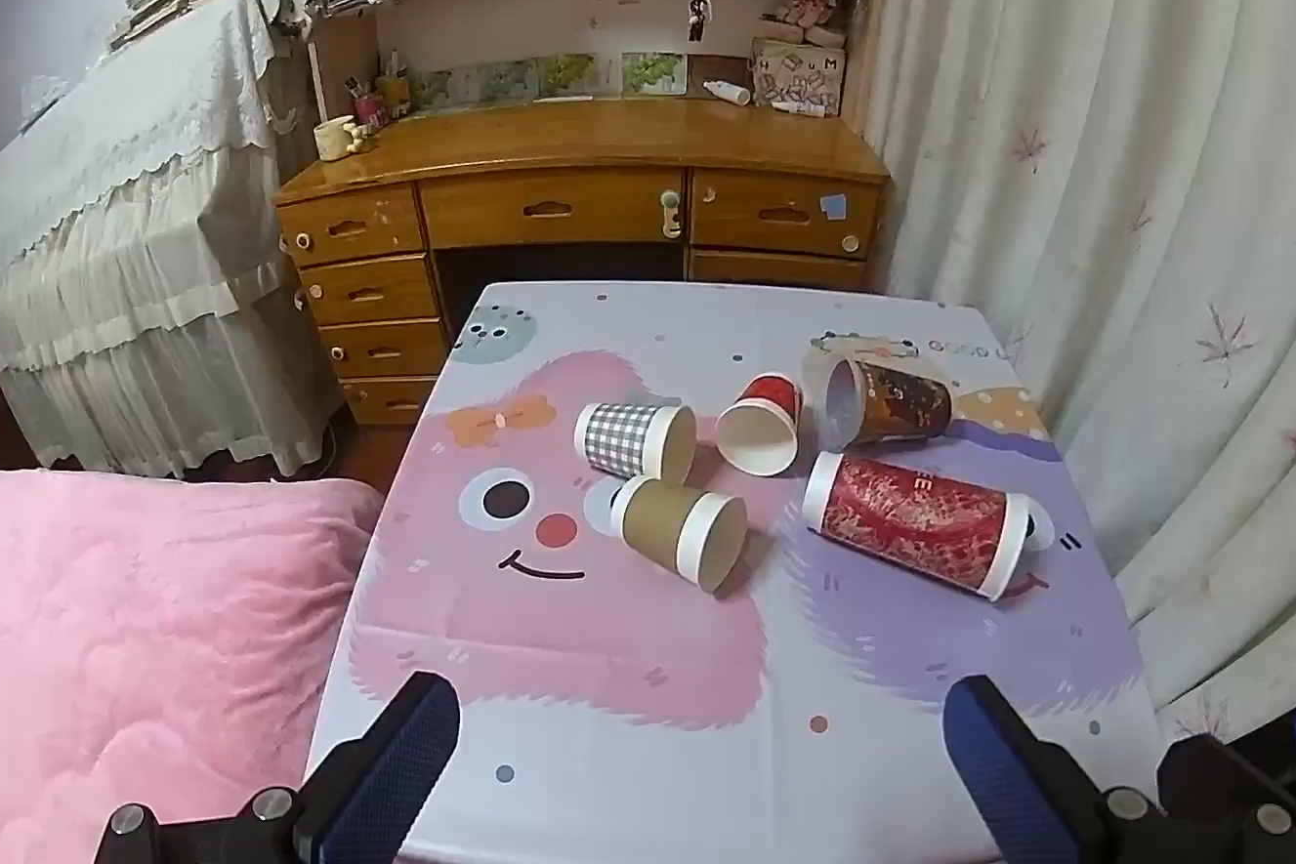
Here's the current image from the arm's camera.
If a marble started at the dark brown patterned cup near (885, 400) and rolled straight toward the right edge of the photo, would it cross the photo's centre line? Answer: No
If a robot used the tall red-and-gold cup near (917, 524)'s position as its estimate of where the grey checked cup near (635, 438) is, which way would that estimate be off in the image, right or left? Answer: Right
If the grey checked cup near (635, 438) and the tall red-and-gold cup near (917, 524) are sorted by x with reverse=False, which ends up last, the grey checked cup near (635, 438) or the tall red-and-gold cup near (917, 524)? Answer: The tall red-and-gold cup
